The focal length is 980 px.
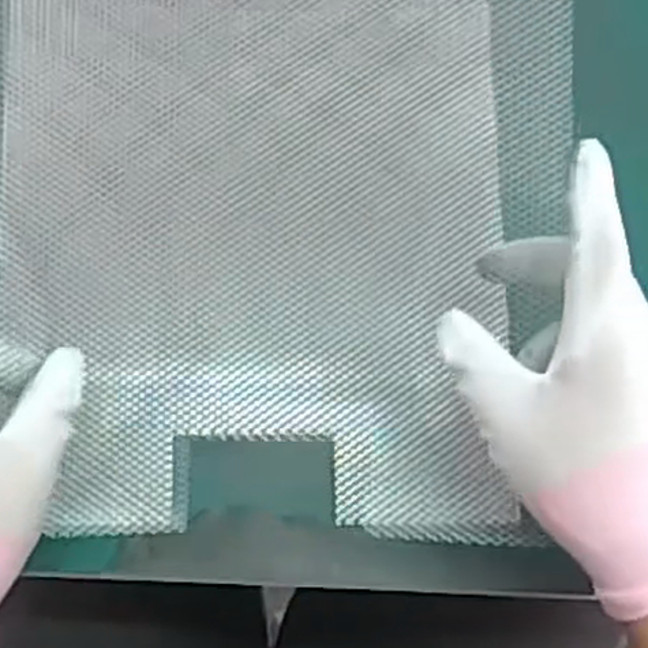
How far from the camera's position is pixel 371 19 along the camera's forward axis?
43.7 cm

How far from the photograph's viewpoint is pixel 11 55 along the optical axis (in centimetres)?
40.4

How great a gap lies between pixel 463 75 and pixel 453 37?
0.67 inches

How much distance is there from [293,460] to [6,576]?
14.9 centimetres

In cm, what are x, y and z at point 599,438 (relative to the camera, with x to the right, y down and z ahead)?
(10.1, 4.2, 37.1)

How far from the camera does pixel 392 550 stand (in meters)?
0.455

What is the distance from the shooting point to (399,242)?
1.483 ft

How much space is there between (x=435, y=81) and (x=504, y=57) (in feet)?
0.100

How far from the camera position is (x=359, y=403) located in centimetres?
45.8

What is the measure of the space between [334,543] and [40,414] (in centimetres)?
15.4

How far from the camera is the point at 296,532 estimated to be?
0.462 meters

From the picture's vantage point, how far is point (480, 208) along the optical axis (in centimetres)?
44.3

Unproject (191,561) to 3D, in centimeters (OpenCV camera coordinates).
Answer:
(-6.2, 11.0, 45.3)

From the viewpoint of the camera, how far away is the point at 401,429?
45.5cm

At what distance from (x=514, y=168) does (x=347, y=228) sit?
7.8cm

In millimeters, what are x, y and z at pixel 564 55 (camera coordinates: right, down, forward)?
(102, -115, 427)

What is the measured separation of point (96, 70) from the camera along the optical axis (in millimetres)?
419

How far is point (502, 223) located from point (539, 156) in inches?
1.29
